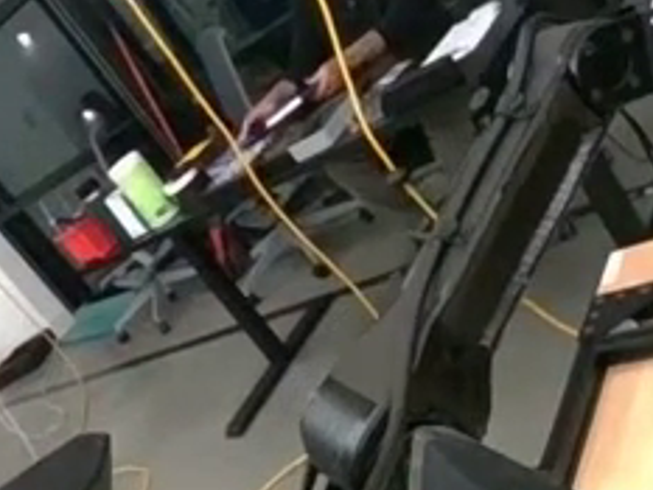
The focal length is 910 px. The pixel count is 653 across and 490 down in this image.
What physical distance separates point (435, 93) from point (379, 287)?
1.663 m

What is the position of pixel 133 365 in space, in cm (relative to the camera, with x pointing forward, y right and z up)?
(476.3, -104.7, -64.8)

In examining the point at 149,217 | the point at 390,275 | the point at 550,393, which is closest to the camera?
the point at 550,393

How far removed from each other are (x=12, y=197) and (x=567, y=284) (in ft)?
10.761

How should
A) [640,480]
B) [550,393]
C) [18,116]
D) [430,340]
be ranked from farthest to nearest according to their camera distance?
[18,116]
[550,393]
[640,480]
[430,340]

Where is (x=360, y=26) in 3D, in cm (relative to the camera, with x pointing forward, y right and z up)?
(276.8, 8.4, 63.8)

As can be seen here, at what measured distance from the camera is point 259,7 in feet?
13.401

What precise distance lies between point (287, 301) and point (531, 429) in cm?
195.3

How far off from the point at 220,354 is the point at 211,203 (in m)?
1.636

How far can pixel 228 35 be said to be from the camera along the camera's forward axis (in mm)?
4125

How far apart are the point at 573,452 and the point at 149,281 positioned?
15.032ft

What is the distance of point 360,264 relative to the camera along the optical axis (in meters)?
3.990

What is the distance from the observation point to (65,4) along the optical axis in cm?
412.4

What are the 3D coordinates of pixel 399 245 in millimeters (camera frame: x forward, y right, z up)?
(3927, 288, -7)

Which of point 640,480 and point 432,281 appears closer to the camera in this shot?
point 432,281

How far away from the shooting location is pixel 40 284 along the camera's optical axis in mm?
5381

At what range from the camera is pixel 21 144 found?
472.0cm

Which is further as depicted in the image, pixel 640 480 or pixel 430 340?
pixel 640 480

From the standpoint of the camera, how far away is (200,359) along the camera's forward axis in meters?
4.224

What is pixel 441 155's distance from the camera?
2368mm

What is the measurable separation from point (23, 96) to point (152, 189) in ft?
6.955

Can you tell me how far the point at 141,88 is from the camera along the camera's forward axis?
422.4cm
